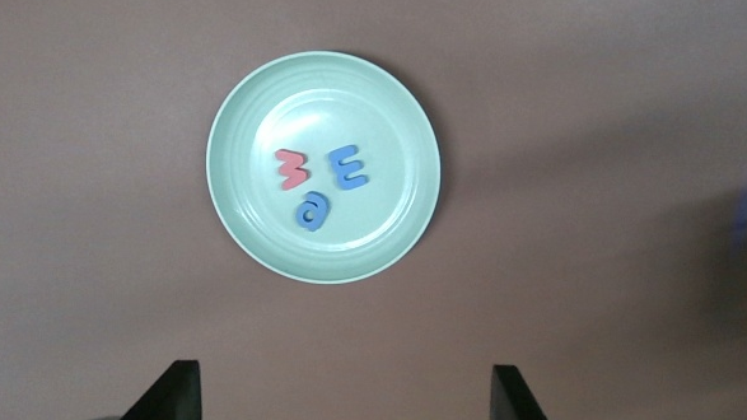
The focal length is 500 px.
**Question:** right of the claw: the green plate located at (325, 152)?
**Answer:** No.

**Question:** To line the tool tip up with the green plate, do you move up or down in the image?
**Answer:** up

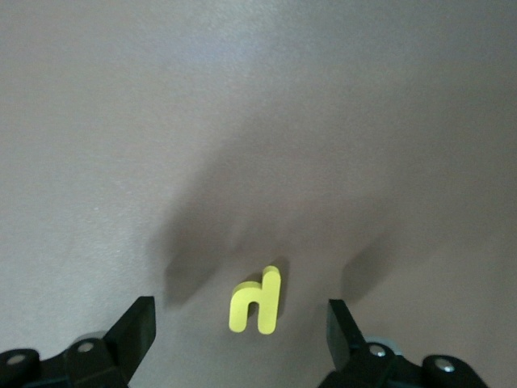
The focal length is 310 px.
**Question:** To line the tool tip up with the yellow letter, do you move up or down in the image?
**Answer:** up

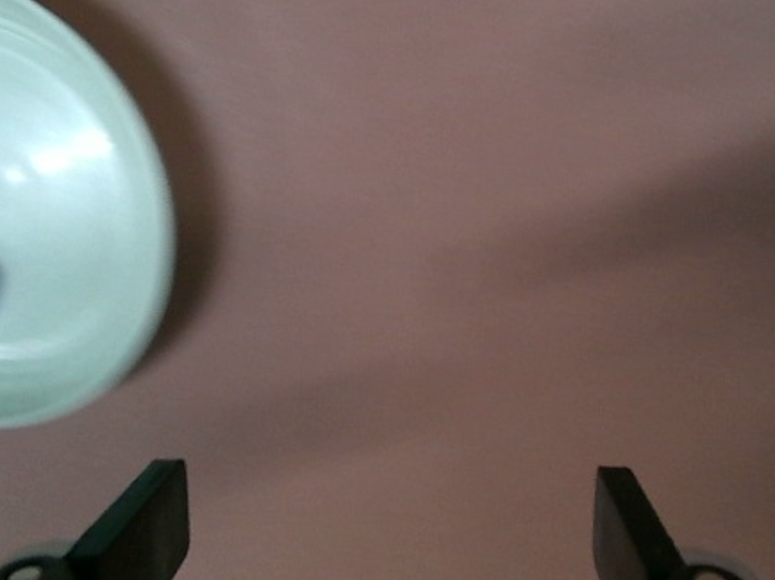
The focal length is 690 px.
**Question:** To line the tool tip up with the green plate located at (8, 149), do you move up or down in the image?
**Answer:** up

